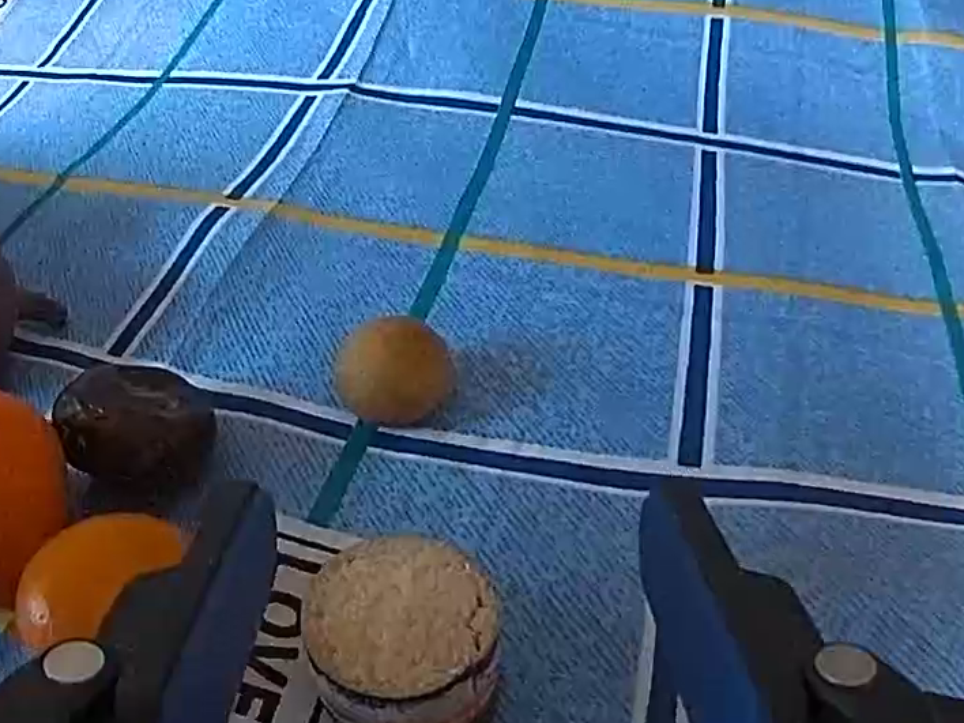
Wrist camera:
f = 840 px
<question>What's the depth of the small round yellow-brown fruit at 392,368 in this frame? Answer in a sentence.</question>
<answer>The distance between the camera and the small round yellow-brown fruit at 392,368 comes out to 0.19 metres.</answer>
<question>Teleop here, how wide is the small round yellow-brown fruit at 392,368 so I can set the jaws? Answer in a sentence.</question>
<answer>From the image, the width of the small round yellow-brown fruit at 392,368 is estimated at 0.03 metres.</answer>
